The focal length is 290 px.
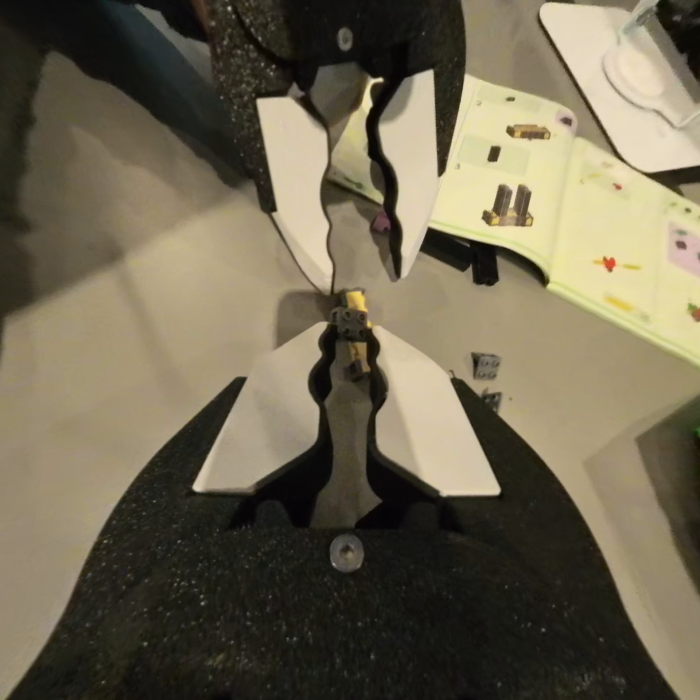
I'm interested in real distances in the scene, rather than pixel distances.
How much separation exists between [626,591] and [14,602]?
1.038 feet

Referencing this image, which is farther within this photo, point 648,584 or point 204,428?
point 648,584

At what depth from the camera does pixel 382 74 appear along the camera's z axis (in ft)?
0.387

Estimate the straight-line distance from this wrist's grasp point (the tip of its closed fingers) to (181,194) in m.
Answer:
0.142

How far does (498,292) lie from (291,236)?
0.517 feet

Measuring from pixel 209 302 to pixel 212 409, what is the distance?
0.351 feet

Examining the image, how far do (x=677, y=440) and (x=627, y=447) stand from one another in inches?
1.93

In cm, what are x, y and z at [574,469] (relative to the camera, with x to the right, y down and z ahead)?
(14.8, 7.9, 19.4)

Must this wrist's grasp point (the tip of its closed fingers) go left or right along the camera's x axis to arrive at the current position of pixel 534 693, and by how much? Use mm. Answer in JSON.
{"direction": "right", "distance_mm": 23}

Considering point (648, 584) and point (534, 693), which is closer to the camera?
point (534, 693)

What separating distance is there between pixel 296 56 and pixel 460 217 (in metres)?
0.151

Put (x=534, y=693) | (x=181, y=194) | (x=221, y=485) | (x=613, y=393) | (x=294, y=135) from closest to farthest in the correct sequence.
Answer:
(x=534, y=693) < (x=221, y=485) < (x=294, y=135) < (x=181, y=194) < (x=613, y=393)

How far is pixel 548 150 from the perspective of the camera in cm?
24.4

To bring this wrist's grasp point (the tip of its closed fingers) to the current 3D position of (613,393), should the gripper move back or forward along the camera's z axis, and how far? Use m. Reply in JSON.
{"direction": "forward", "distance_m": 0.073}

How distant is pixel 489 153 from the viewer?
0.785ft

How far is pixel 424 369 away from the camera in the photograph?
9.8cm

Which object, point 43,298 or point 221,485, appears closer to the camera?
point 221,485

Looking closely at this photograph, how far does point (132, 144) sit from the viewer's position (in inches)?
7.23

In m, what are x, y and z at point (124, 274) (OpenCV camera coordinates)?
(-0.126, -0.042, 0.164)

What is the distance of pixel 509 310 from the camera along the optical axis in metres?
0.215

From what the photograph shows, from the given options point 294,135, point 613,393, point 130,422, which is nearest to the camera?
point 294,135

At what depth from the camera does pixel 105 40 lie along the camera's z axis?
0.648 feet

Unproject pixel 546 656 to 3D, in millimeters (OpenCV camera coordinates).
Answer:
(26, 41, 40)

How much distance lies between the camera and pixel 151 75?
0.199 m

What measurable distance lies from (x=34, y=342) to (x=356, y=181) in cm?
21.2

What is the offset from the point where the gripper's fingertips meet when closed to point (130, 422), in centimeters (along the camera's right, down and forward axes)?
(-11.0, 4.6, 0.3)

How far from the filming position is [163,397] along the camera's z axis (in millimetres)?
153
